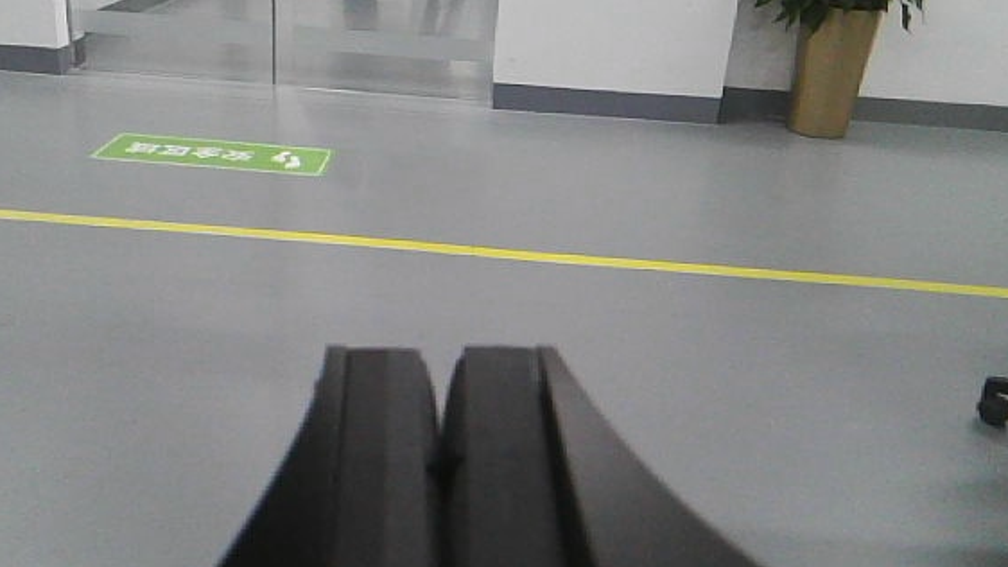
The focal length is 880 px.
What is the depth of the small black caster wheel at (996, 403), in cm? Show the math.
Physical size: about 9.9 cm
Edge pixels: (996, 377), (996, 427)
Size in pixels = 427 - 377 = 50 px
Distance from the camera = focal length * physical size / size in pixels = 880 * 9.9 / 50 = 174.2 cm
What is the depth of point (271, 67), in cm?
367.1
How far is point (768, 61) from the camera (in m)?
3.57
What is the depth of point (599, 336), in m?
1.93
